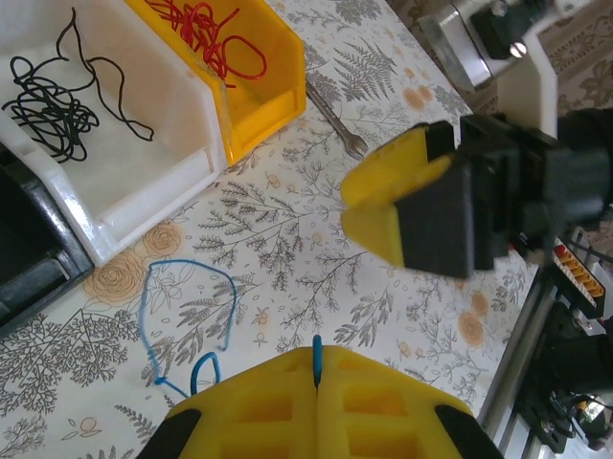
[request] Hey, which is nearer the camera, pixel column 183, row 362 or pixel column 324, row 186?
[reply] Pixel column 183, row 362.
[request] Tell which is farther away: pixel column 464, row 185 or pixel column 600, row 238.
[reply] Pixel column 600, row 238.
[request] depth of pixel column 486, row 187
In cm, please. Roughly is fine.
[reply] 17 centimetres.
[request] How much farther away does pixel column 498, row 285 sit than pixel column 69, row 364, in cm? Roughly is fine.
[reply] 25 centimetres.
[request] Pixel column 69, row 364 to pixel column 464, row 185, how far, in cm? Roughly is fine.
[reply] 24 centimetres.
